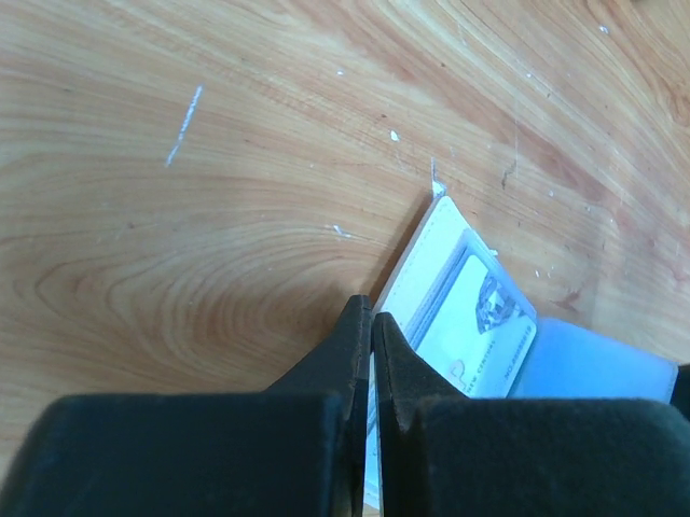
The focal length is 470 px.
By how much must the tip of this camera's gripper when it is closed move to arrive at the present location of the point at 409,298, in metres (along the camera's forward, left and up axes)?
(0.016, -0.013, 0.006)

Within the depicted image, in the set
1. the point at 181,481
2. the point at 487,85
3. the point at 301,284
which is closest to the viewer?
the point at 181,481

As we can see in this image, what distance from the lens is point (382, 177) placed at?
159 mm

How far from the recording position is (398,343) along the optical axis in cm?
11.3

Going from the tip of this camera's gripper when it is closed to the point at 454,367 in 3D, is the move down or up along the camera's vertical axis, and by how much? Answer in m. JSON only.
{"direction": "down", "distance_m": 0.024}

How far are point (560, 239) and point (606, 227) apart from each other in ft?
0.169

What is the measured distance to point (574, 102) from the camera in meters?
0.230

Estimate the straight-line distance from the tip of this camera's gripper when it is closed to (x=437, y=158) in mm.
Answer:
68

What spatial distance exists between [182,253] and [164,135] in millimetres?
30

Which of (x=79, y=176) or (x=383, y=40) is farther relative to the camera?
(x=383, y=40)

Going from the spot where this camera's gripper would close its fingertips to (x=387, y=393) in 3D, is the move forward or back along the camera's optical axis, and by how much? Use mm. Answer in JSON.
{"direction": "back", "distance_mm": 66}

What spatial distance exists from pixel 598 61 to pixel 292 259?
0.213m

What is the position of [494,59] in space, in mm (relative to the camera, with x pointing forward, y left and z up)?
(191, -63, 83)

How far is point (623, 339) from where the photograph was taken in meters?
0.281

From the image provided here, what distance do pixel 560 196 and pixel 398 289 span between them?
0.388 feet

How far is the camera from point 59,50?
0.344ft

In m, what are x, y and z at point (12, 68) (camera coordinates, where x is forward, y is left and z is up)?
(0.100, 0.068, 0.039)

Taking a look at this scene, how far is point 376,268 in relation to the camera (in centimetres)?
16.0

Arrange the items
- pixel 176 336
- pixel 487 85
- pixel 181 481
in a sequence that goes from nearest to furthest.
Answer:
1. pixel 181 481
2. pixel 176 336
3. pixel 487 85

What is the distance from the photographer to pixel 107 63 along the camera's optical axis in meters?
0.110

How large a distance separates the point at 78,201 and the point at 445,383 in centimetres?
9.0

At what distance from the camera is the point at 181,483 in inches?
1.23

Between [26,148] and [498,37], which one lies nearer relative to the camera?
[26,148]

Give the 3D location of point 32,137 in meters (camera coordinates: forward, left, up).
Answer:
(0.103, 0.066, 0.026)

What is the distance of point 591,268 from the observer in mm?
250

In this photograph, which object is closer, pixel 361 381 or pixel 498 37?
pixel 361 381

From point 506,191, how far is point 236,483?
0.192 m
